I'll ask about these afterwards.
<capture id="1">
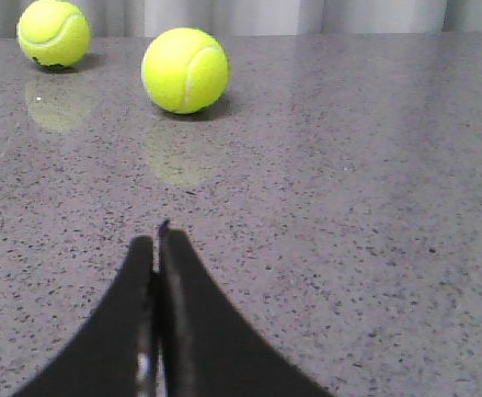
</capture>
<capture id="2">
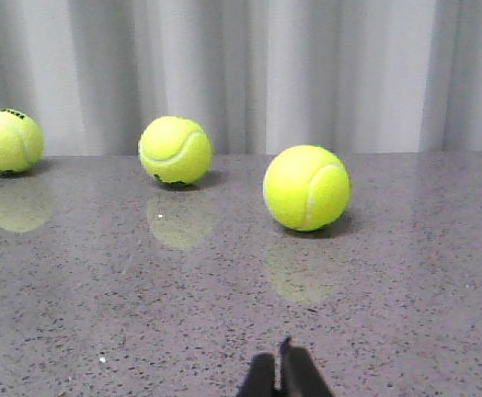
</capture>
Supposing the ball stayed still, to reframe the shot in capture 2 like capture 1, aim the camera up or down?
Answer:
Down
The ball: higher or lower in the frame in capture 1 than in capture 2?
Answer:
Higher
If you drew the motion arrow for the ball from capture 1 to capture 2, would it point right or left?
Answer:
Right
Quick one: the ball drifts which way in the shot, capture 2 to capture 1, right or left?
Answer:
Left
